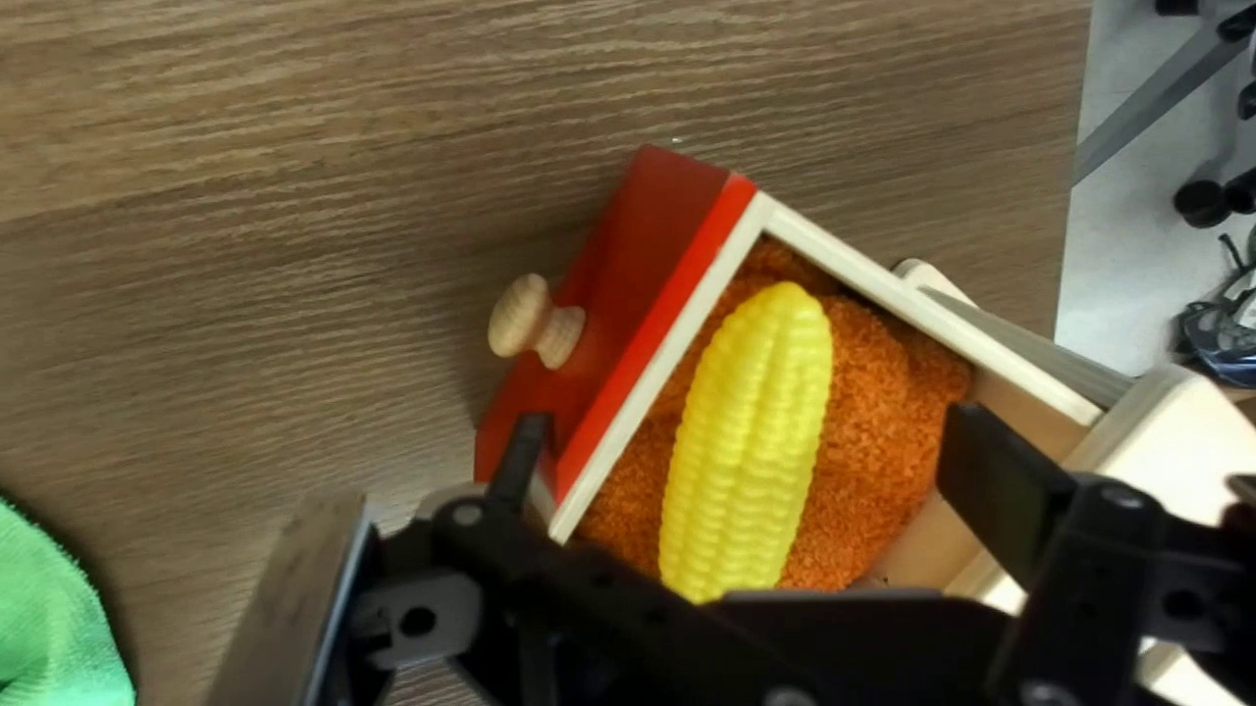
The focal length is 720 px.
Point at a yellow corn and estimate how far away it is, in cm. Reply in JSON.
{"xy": [748, 434], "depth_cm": 20.5}
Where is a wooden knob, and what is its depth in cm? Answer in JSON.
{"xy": [538, 327], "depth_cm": 21.7}
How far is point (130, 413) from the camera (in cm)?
24.0
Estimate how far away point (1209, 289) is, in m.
1.457
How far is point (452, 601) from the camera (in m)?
0.102
